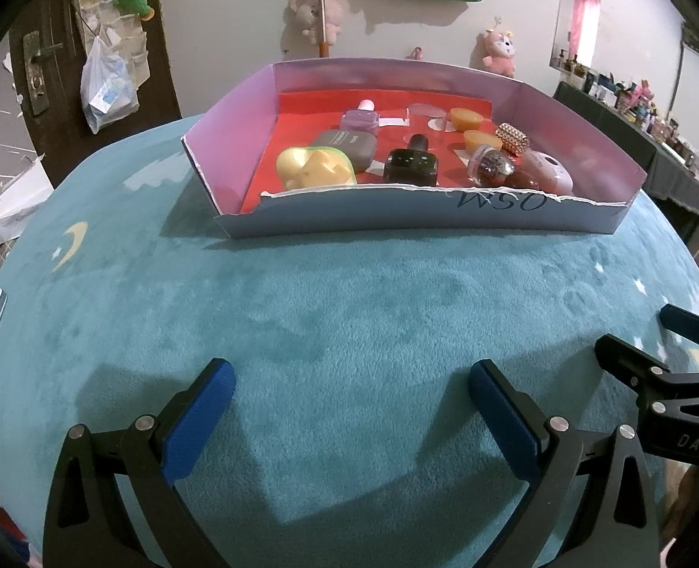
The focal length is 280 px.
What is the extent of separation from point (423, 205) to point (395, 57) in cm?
117.9

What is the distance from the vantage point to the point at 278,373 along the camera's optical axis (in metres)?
0.11

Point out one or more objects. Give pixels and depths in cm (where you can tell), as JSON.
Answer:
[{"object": "shallow pink cardboard box", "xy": [422, 215], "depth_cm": 14.5}, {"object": "yellow moon", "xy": [77, 237]}, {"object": "black nail polish bottle", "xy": [412, 162], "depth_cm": 16.8}, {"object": "dark door", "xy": [53, 79]}, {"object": "lilac bottle", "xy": [362, 119], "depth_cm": 22.3}, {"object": "yellow-green toy", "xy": [316, 167], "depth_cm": 12.0}]

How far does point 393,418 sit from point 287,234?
0.11 metres

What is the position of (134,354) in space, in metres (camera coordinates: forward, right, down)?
(0.111, -0.110, 0.036)

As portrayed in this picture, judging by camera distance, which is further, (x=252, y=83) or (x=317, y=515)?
(x=252, y=83)

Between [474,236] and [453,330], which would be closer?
[453,330]

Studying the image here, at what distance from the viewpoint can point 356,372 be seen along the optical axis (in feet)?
0.36

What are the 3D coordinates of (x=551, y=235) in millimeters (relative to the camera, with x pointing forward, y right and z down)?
(162, 142, -34)

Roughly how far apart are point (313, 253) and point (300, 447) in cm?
9.6

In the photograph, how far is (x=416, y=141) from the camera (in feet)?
0.66

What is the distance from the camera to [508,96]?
263mm

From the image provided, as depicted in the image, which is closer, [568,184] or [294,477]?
[294,477]

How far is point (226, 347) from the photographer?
117 millimetres

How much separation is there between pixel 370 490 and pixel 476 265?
0.12 metres

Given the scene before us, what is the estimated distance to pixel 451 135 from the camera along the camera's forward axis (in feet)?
0.81

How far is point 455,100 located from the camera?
268 mm

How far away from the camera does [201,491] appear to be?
0.254 feet
